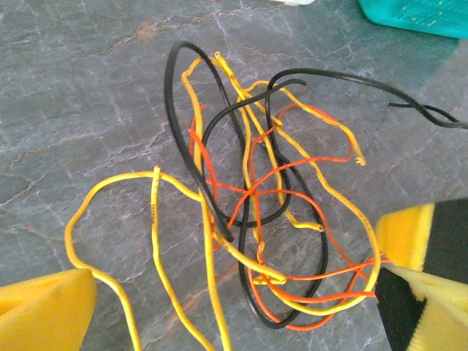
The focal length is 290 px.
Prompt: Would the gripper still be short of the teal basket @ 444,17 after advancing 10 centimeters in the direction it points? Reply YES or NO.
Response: YES

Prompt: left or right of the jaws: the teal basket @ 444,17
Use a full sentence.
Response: Relative to the end effector, the teal basket @ 444,17 falls on the right.

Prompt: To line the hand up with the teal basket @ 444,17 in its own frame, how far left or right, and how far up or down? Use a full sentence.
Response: The alignment correction needed for the teal basket @ 444,17 in the gripper's frame is 22.6 centimeters to the right and 9.2 centimeters up.

